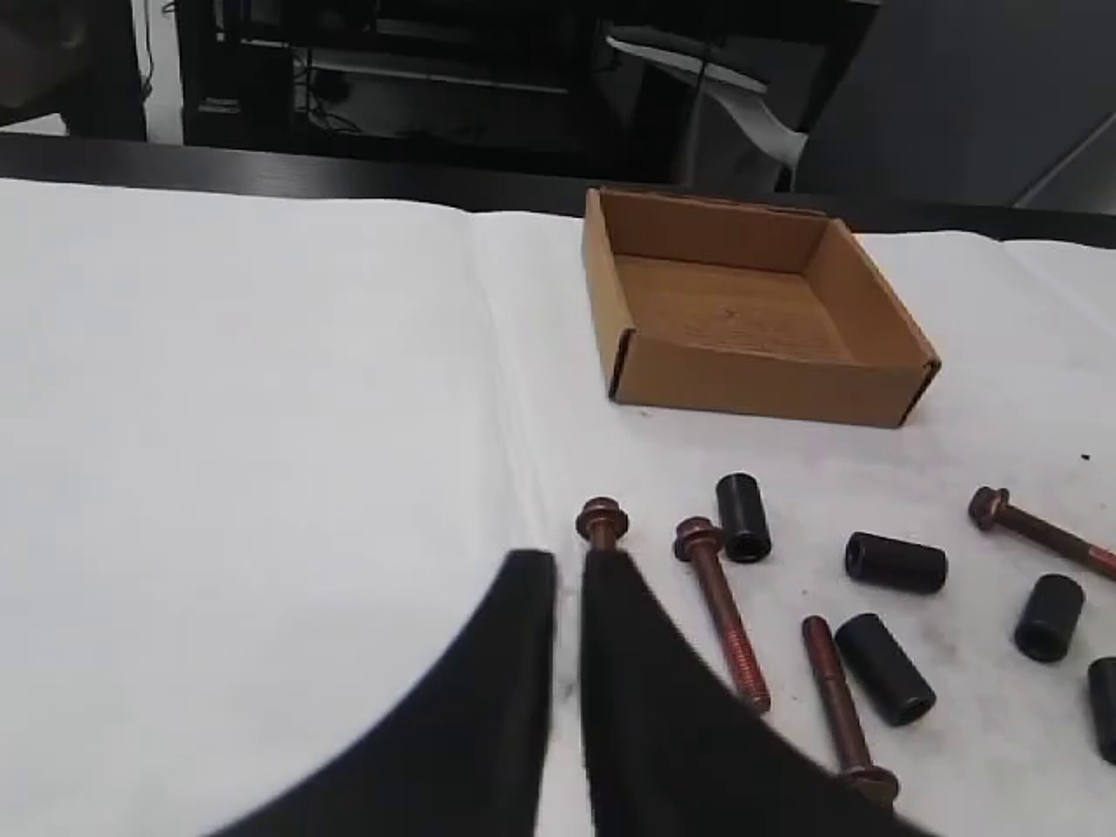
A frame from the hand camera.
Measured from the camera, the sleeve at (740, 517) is 329 millimeters away.
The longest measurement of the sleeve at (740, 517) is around 36 millimeters.
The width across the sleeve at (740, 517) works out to 17 millimeters.
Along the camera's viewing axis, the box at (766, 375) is 393 millimeters out.
